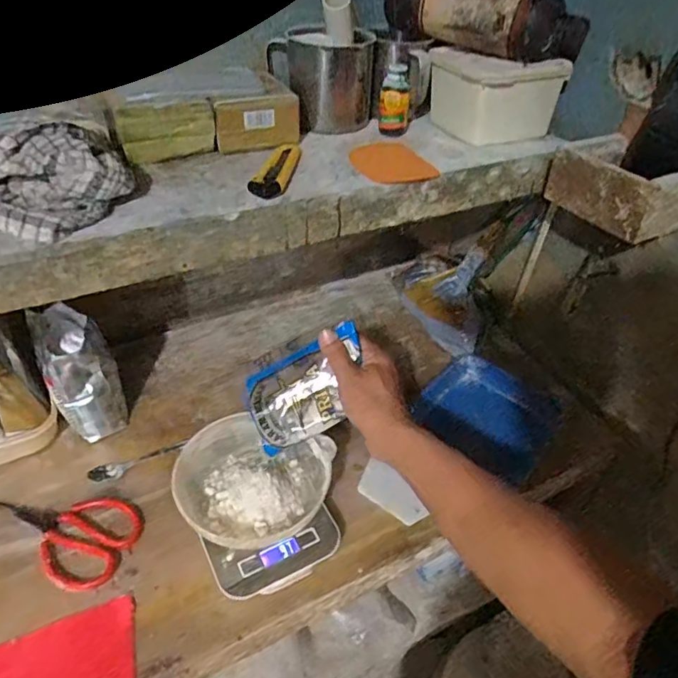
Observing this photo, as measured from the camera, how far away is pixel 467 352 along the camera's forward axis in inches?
31.80

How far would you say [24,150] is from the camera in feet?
1.573

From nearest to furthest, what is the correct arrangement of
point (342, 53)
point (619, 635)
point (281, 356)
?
point (619, 635) < point (281, 356) < point (342, 53)

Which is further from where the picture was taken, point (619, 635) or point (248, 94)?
point (248, 94)

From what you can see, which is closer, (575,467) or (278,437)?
(278,437)

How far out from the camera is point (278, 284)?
35.83 inches

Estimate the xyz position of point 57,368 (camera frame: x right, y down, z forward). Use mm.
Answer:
(-320, 33, 621)

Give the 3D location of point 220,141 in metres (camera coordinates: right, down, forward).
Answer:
(-0.135, -0.224, 0.615)

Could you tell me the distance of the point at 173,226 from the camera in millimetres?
493

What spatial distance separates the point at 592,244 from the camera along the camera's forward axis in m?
0.698

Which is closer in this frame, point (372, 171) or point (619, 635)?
point (619, 635)

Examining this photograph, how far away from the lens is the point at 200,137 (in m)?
0.603

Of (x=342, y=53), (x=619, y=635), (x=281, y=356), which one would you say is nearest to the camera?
(x=619, y=635)

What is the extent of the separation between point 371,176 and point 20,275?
13.71 inches

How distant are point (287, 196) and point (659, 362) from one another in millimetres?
509

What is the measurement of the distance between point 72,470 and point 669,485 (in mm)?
750

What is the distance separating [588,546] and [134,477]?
24.83 inches

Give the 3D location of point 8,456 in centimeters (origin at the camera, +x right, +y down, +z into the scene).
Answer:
(-40.5, 14.4, 67.1)

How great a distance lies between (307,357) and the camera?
0.581 m

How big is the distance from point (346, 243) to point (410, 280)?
13.7 cm

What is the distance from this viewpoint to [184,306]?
86.2cm

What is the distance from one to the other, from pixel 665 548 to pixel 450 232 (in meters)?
0.567

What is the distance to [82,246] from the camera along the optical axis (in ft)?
1.535
